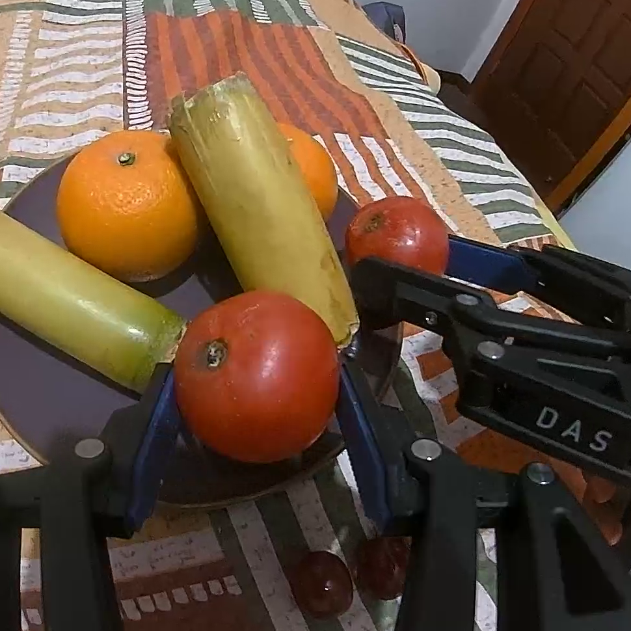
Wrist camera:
Q1. How wide does the red tomato at (257, 363) measure?
A. 0.044 m
B. 0.013 m
C. 0.082 m
D. 0.024 m
A1. A. 0.044 m

Q2. depth of the small orange at (127, 204)
A. 0.521 m
B. 0.217 m
C. 0.336 m
D. 0.140 m
A2. D. 0.140 m

Q3. Which is further off, the striped blanket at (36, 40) or the dark purple plate?
A. the striped blanket
B. the dark purple plate
A3. A. the striped blanket

Q4. the depth at the red tomato at (257, 363)?
A. 0.095 m
B. 0.187 m
C. 0.263 m
D. 0.134 m
A4. A. 0.095 m

